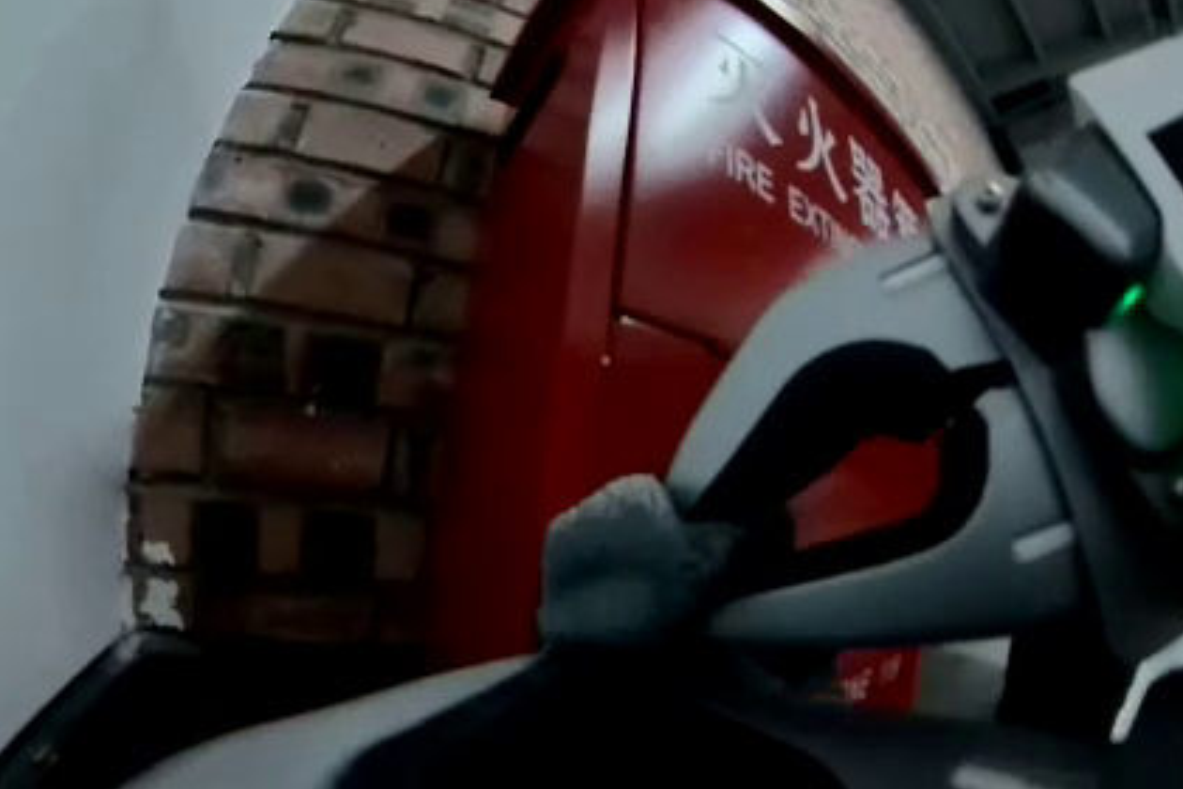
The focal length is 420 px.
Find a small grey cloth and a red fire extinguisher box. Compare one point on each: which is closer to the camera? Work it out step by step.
Small grey cloth: pixel (629, 573), depth ≈ 9.2 cm
Red fire extinguisher box: pixel (691, 159), depth ≈ 14.0 cm
Compare the depths: 9.2 < 14.0
Closer: small grey cloth
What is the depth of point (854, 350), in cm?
8.8
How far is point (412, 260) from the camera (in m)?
0.287
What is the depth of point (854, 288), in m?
0.087
